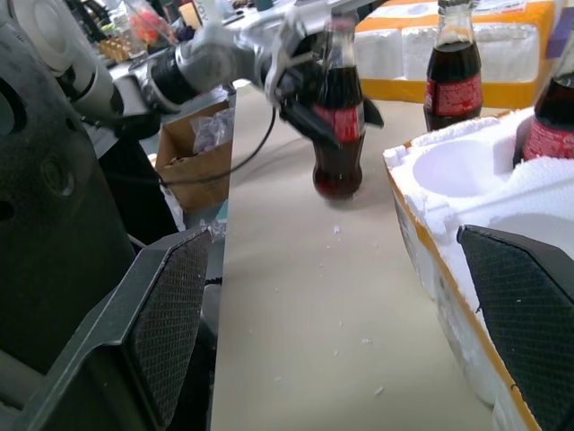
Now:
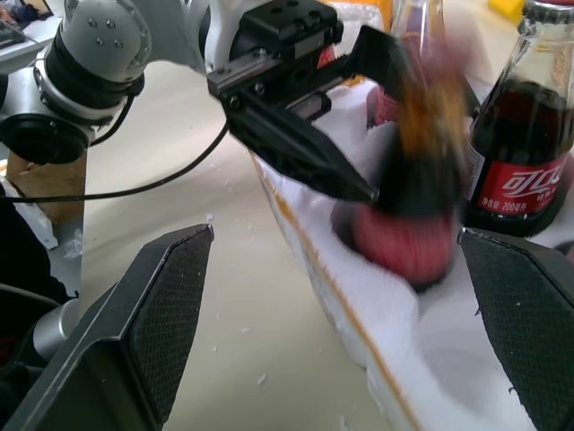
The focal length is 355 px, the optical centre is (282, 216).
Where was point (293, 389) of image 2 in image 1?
[409, 407]
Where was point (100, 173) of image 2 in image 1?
[241, 178]
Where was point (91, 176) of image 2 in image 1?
[234, 180]
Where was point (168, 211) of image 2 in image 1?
[299, 219]
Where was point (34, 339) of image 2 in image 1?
hidden
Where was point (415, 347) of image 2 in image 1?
hidden
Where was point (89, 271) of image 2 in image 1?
[229, 263]
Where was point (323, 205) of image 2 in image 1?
hidden
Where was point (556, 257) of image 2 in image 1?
on the gripper
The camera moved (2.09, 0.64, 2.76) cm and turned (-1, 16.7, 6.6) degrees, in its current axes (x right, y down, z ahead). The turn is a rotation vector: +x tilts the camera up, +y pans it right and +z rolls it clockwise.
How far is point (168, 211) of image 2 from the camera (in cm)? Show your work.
In image 1: (299, 219)
Lens distortion: small
Corrected for the turn = (299, 219) rotated by (1, -16.7, -6.6) degrees = (194, 217)
Shift in x = 194 − 168 = 26 px
Pixels from centre = 194 − 282 = -88 px
Depth = (focal length × move right − pixels from centre × move ahead) / shift = (355 × 2.09 − (-88) × 2.76) / 26 = (741.95 − (-242.88)) / 26 = 984.83 / 26 = 37.9 cm
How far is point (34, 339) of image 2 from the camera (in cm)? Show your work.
In image 1: hidden, so can't triangulate
Depth ≈ 37.0 cm
